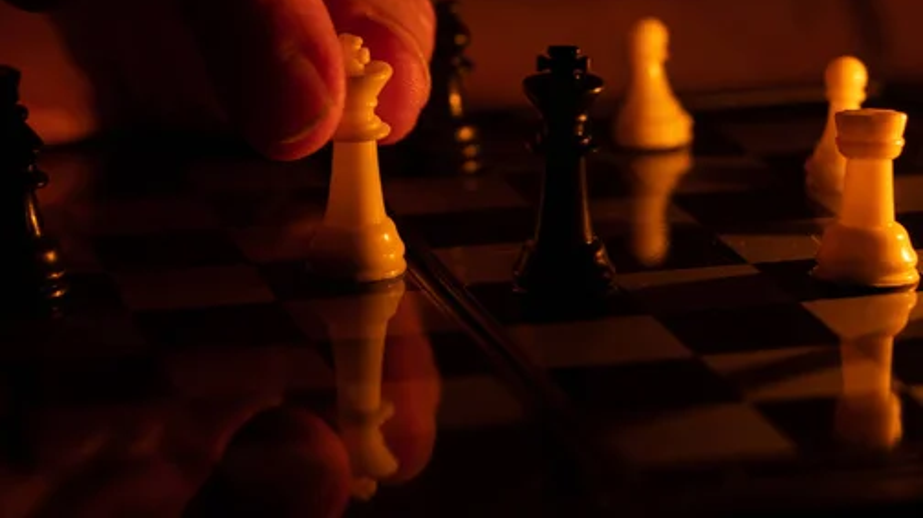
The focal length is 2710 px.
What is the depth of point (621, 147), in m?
0.581
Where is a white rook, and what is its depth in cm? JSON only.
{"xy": [868, 205], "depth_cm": 49.0}
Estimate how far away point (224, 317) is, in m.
0.471
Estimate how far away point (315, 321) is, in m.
0.469
